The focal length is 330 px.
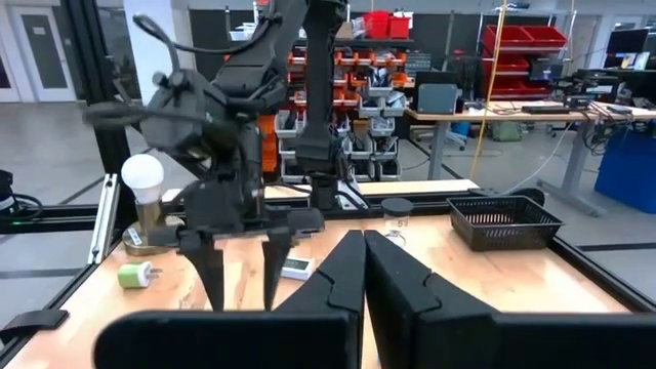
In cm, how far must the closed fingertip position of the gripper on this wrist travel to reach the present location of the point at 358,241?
1.5

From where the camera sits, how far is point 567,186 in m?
2.718

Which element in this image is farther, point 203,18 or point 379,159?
point 203,18

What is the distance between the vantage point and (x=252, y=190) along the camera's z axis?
31.9 cm

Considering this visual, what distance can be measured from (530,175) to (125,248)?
3.336 meters

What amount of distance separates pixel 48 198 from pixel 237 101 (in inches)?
119.70

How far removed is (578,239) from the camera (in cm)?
217.8

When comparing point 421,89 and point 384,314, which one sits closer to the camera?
point 384,314

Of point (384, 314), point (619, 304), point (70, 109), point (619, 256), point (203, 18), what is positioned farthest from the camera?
point (70, 109)

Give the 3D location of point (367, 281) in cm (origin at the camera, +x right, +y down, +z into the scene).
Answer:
(1.0, 2.5, 8.6)

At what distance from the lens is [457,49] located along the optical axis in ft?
15.019

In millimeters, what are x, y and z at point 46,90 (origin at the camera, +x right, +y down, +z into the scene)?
(-3783, -1278, 4411)

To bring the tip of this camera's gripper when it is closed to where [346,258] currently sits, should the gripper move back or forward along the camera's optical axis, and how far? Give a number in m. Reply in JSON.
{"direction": "back", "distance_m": 0.028}

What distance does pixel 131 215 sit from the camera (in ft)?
1.915

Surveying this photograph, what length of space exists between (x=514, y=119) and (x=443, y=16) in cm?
293.1

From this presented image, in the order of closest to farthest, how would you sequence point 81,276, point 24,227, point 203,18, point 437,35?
point 81,276 → point 24,227 → point 203,18 → point 437,35

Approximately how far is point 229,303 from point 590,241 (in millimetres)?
2527

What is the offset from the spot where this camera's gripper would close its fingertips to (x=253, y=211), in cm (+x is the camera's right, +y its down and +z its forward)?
(-8.3, 0.6, 20.8)

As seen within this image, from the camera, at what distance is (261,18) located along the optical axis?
415mm

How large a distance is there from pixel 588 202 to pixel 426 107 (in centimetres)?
170.4

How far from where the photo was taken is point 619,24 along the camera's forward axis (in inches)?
171.59

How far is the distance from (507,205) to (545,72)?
475.0 centimetres

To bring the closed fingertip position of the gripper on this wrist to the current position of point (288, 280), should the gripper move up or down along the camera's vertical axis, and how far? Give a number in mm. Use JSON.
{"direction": "down", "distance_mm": 116}

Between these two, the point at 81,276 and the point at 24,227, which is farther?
the point at 24,227

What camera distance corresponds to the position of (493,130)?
4.320 meters

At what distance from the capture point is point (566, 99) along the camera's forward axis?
2389mm

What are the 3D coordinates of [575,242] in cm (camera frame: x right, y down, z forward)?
(160.8, 36.7, 215.3)
